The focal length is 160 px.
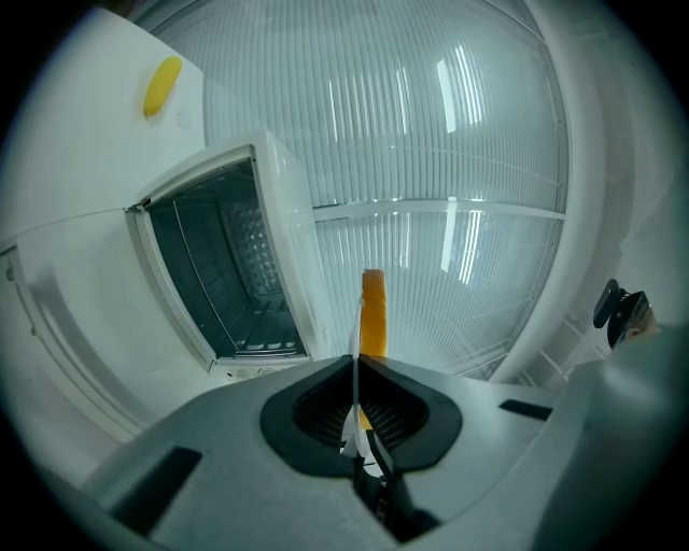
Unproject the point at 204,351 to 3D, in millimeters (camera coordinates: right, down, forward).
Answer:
(-297, 156, 251)

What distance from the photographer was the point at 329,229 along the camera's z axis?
449mm

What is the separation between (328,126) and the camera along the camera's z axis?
0.32 meters

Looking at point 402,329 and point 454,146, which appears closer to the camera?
point 454,146

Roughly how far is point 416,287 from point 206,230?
646 millimetres

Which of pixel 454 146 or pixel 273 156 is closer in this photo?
pixel 273 156

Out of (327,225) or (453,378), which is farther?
(327,225)

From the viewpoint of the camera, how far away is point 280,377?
73 millimetres

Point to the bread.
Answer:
(374, 312)

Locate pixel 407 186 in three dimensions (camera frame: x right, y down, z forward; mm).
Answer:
(164, -249, 406)

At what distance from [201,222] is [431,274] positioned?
0.68 m

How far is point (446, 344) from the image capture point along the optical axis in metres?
0.75

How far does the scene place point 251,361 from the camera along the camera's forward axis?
27.1cm

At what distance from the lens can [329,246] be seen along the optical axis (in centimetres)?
47.2

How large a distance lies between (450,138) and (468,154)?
0.08 m

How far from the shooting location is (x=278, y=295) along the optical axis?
1.565 feet

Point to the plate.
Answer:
(359,329)

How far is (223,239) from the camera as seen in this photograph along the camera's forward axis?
35.2cm

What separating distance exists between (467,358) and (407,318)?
0.71 metres
